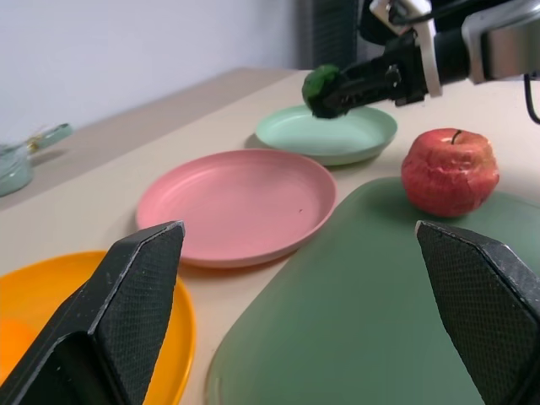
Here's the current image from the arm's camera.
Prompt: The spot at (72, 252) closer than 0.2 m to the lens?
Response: No

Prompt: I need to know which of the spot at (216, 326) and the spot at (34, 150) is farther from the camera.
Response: That would be the spot at (34, 150).

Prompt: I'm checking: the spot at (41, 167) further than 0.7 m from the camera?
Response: No

